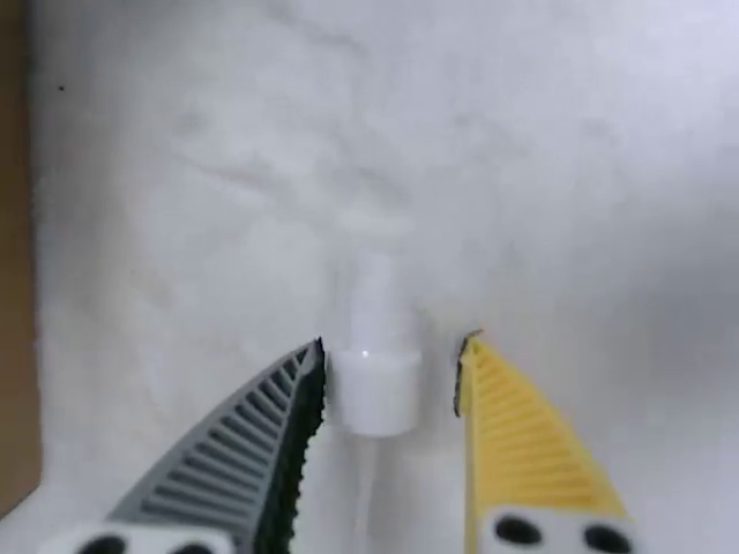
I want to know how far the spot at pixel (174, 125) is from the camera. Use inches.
Looks like 6.1 in.
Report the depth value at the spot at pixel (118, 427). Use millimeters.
Maybe 179 mm.
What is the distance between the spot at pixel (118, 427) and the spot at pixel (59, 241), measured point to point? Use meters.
Just about 0.065 m.
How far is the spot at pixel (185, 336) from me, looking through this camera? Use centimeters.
It's roughly 16.7 cm from the lens.
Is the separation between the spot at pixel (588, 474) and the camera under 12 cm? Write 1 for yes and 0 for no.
1
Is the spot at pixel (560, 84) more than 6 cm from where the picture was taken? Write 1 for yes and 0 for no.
1
